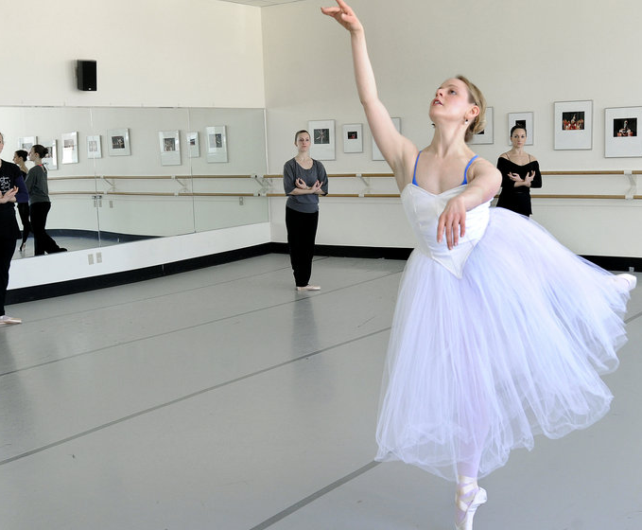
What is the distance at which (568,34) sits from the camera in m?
8.56

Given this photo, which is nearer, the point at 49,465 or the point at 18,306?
the point at 49,465

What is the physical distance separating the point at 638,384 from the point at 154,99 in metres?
6.79

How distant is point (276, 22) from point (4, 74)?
13.7ft

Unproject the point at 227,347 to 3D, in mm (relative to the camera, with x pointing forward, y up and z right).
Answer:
(5983, -628, -710)

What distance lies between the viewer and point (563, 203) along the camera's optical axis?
348 inches

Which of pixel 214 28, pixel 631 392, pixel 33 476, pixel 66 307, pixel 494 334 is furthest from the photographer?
pixel 214 28

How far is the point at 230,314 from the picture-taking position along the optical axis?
722 cm

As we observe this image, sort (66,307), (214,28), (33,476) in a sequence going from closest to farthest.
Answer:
(33,476)
(66,307)
(214,28)

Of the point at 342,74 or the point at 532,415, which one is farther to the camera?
the point at 342,74

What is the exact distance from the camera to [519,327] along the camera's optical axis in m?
2.93

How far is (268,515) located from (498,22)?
7.30m

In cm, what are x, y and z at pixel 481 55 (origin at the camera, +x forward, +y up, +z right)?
(921, 245, 188)

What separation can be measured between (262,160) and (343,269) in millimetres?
2469

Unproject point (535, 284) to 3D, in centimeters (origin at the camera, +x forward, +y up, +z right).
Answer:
(302, -7, 82)

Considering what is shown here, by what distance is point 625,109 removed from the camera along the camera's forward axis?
27.2 feet

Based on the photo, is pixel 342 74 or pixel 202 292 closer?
pixel 202 292

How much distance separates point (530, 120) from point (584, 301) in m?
6.18

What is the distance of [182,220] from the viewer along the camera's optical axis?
9.90 metres

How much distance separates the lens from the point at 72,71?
28.1 ft

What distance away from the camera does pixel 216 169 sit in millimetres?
10307

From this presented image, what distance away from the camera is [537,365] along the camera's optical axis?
2.92 metres

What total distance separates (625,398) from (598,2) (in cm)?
538
